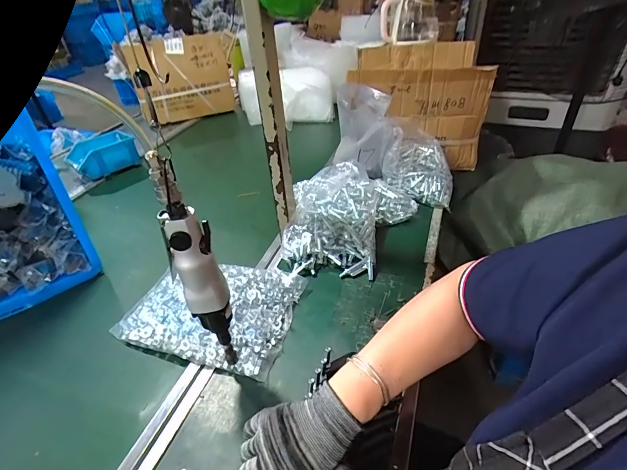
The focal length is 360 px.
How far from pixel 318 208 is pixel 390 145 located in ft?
0.787

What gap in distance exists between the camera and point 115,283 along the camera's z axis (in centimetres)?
70.5

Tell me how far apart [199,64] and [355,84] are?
2.538 ft

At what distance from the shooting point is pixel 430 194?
82.5 centimetres

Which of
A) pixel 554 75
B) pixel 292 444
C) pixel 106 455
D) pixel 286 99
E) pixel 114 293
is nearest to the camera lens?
pixel 292 444

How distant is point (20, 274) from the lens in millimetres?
679

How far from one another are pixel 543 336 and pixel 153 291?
1.953ft

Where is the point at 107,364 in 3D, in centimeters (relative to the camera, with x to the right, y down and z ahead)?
(-31.8, 20.0, 55.7)

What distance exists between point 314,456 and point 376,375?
0.101 meters

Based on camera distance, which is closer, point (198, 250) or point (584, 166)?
point (198, 250)

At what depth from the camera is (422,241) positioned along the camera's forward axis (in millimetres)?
793

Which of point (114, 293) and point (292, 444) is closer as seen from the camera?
point (292, 444)

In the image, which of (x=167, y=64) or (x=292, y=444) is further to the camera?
(x=167, y=64)

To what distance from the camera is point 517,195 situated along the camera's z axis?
3.588 ft

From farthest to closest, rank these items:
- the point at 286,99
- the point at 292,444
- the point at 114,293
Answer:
the point at 286,99, the point at 114,293, the point at 292,444

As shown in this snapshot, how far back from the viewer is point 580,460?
8.00 inches

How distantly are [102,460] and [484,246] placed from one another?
1.113 meters

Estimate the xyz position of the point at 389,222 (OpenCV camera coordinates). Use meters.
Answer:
(0.164, -0.026, 0.786)

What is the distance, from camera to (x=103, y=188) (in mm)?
1047

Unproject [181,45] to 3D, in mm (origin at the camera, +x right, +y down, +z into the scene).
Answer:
(-479, -687, 1310)

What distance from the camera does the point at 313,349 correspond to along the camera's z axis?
55.9cm

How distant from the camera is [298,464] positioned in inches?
13.91

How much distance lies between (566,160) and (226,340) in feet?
3.730
